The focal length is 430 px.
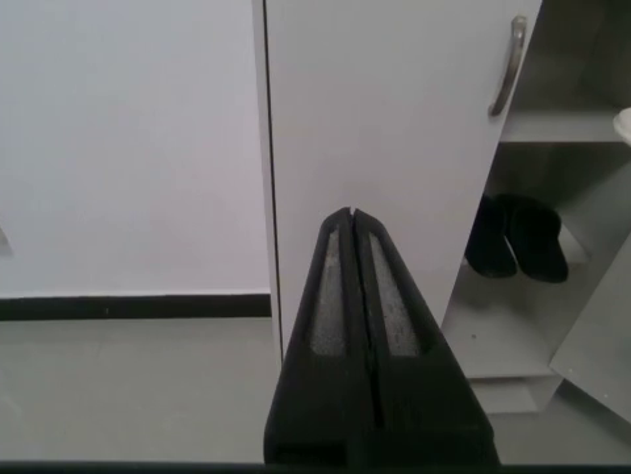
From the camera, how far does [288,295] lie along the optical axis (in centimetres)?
55.4

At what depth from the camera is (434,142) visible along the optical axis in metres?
0.439

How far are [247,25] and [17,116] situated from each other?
1.302ft

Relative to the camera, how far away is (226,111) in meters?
0.686

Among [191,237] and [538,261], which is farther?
[191,237]

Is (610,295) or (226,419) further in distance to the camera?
(226,419)

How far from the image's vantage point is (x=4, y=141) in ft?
2.301

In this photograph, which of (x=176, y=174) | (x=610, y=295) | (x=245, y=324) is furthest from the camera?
(x=245, y=324)

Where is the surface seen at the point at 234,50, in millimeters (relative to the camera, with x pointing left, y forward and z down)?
(118, 630, -272)

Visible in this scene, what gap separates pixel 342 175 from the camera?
1.480 feet

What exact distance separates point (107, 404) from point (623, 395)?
90.0 centimetres

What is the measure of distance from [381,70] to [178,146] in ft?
1.444

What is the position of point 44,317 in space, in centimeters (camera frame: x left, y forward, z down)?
(59.7, 93.7, 17.8)

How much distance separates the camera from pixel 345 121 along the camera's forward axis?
414mm

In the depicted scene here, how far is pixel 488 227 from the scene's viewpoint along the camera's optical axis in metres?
0.687

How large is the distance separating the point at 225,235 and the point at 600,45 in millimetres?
694

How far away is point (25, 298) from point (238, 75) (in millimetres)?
680

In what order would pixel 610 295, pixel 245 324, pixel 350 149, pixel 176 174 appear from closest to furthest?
pixel 350 149 < pixel 610 295 < pixel 176 174 < pixel 245 324

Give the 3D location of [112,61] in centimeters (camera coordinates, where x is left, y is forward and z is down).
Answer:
(30.0, 63.4, -26.0)

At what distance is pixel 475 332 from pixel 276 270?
1.539 feet

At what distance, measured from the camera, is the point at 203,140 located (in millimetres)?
714

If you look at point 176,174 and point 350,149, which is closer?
point 350,149

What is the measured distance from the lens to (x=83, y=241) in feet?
2.735
